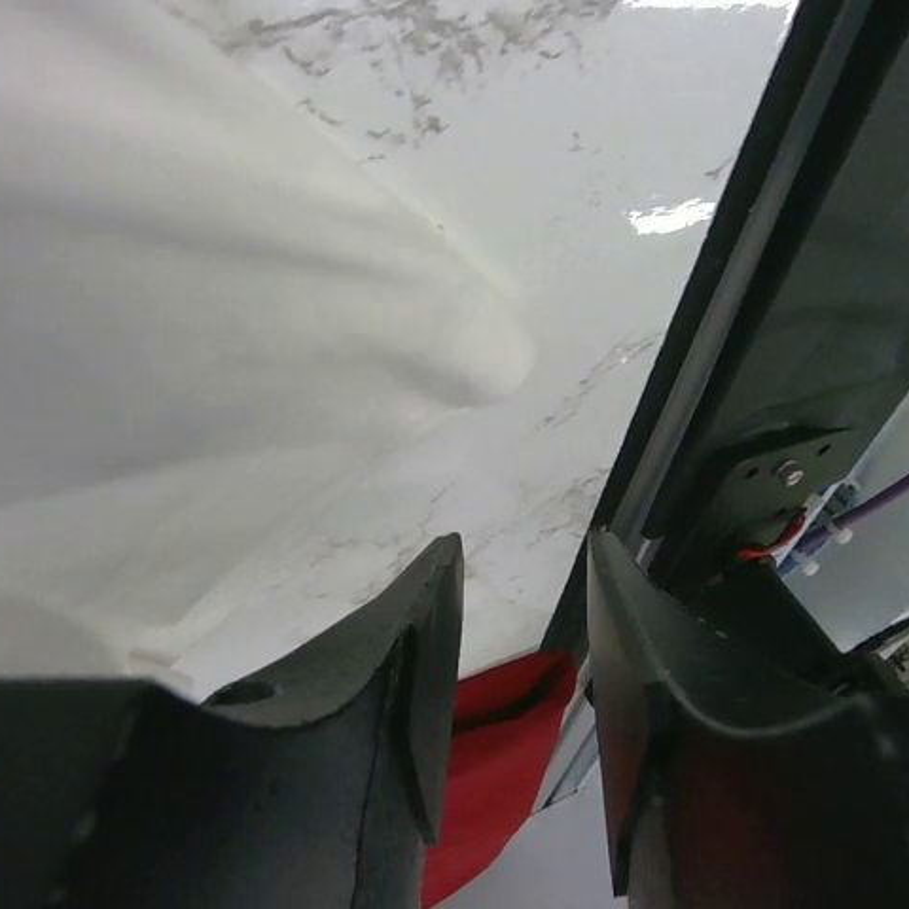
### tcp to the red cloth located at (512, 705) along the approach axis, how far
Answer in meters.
0.042m

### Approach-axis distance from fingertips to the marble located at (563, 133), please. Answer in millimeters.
59mm

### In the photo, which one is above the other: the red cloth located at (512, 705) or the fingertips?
the fingertips

